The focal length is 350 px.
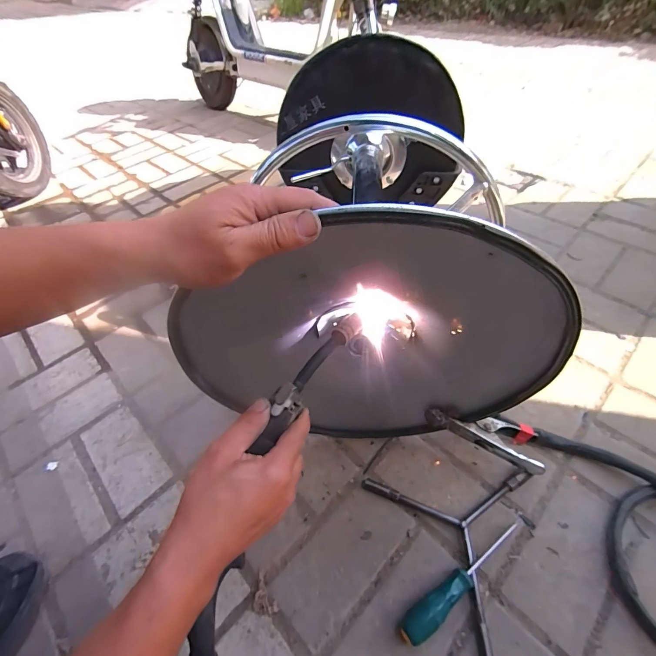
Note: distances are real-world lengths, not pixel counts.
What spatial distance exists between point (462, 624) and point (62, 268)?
519mm

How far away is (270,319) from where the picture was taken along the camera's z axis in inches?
14.62

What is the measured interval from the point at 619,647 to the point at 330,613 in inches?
12.34

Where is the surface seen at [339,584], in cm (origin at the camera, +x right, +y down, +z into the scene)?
(1.4, 31.6, 42.6)

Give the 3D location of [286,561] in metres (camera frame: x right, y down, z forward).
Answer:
(-0.053, 0.302, 0.446)

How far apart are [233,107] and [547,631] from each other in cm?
190.4

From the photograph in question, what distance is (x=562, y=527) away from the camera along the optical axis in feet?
1.463

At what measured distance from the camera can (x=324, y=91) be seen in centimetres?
64.7

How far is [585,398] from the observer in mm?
553

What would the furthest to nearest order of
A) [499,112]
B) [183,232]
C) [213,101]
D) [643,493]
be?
[213,101]
[499,112]
[643,493]
[183,232]

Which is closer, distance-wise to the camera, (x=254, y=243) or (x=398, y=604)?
(x=254, y=243)

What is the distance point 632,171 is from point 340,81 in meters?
0.927

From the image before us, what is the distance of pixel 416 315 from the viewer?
14.69 inches

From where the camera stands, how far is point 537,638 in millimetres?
381

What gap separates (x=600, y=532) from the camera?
1.426 ft

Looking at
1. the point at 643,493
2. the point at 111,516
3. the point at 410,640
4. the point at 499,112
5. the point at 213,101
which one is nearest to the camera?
the point at 410,640

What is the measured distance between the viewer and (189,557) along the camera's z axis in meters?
0.230

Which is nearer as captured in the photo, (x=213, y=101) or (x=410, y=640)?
(x=410, y=640)

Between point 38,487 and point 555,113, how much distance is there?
5.973 ft

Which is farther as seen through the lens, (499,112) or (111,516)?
(499,112)

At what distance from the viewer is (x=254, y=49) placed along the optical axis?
4.105 ft

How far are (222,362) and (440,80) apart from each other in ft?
2.067

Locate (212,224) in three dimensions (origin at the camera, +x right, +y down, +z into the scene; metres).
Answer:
(-0.069, -0.062, 0.206)
